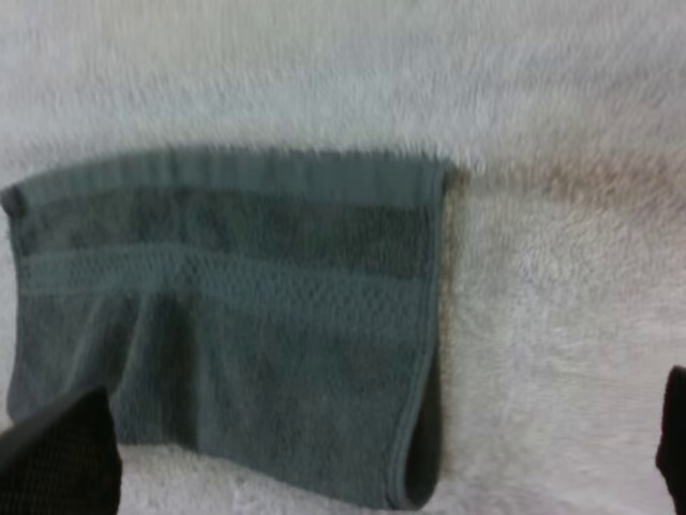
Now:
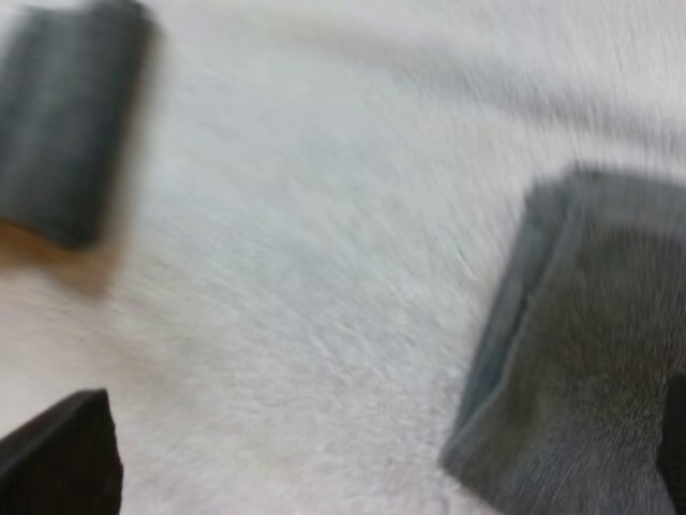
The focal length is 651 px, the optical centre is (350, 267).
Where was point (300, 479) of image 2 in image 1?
out of view
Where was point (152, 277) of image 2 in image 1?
out of view
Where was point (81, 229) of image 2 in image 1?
out of view
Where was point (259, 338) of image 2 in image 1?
hidden
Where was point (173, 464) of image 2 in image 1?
out of view
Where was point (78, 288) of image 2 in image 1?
out of view
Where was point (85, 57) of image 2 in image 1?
out of view
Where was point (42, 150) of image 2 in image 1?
out of view
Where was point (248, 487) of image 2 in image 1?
out of view
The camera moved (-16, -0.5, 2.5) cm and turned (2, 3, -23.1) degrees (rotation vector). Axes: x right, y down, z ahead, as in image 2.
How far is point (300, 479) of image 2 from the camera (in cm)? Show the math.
In image 1: out of view, so can't triangulate
Estimated depth ≈ 33.4 cm
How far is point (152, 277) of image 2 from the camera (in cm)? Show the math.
In image 1: out of view, so can't triangulate
Estimated depth ≈ 40.0 cm
